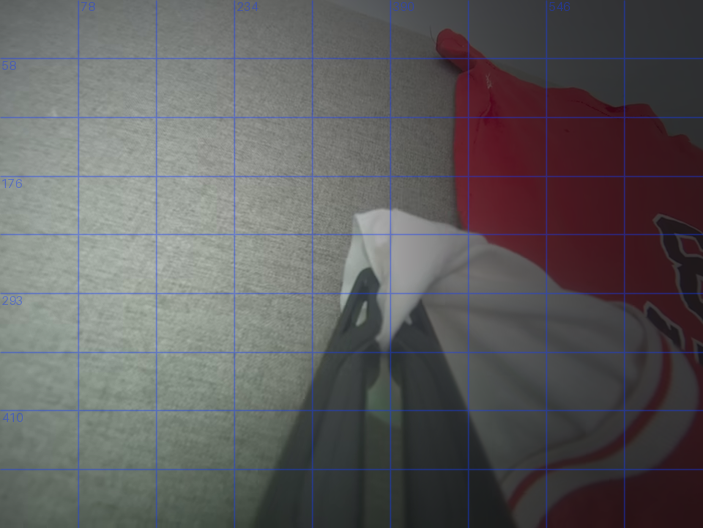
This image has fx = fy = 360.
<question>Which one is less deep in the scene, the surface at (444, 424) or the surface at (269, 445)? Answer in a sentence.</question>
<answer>Pretty sure it's the surface at (444, 424).</answer>
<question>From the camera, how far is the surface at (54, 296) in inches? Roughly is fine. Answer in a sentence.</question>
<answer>I'd estimate 5 inches.</answer>
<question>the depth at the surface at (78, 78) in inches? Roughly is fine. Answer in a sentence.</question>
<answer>I'd estimate 7 inches.</answer>
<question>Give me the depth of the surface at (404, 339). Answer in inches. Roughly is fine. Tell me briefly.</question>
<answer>Maybe 3 inches.</answer>
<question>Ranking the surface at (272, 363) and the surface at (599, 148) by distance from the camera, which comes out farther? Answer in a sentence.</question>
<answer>The surface at (599, 148) is more distant.</answer>
